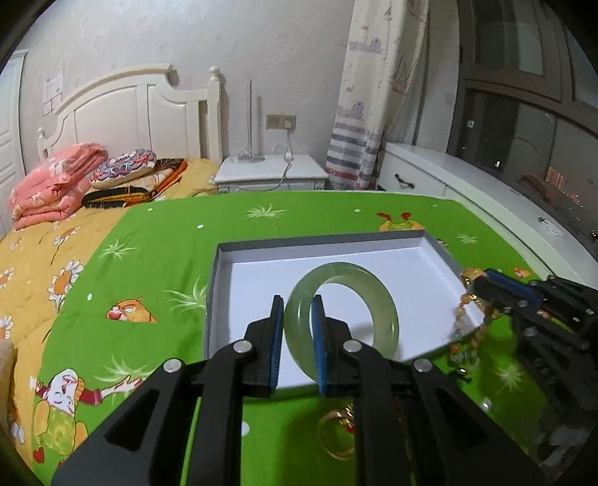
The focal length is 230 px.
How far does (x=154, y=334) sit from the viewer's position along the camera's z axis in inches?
7.17

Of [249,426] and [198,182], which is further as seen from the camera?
[198,182]

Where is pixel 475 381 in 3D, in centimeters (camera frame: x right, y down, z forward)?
(17.6, 13.4, 14.8)

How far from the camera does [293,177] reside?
1003 mm

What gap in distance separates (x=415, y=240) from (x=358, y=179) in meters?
0.713

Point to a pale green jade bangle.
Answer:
(374, 295)

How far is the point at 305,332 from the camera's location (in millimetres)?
115

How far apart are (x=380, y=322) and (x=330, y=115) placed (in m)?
1.375

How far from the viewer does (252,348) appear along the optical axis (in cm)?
7.7

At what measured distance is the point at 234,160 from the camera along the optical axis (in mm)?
1192

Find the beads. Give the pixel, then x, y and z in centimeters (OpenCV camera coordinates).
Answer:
[459, 313], at (14.1, 5.9, 16.0)

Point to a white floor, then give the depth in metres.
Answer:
(405, 271), 0.273 metres

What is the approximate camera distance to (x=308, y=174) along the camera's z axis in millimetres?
1033

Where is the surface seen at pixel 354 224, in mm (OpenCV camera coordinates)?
(92, -36, 369)

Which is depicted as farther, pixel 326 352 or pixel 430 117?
pixel 430 117

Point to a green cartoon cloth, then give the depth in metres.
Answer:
[168, 232], 0.323 metres

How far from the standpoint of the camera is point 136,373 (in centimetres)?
14.5

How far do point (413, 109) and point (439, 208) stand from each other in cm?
62.6

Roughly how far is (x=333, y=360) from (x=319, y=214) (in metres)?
0.328

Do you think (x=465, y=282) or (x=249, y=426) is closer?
(x=249, y=426)

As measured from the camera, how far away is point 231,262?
268 mm
